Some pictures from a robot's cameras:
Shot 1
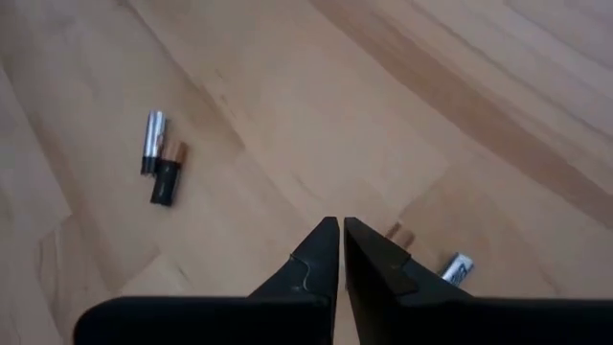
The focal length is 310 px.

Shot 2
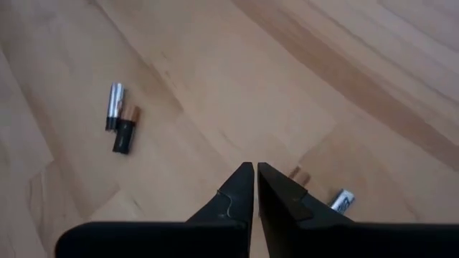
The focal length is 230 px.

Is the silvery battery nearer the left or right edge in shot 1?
left

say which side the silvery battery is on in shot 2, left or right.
left

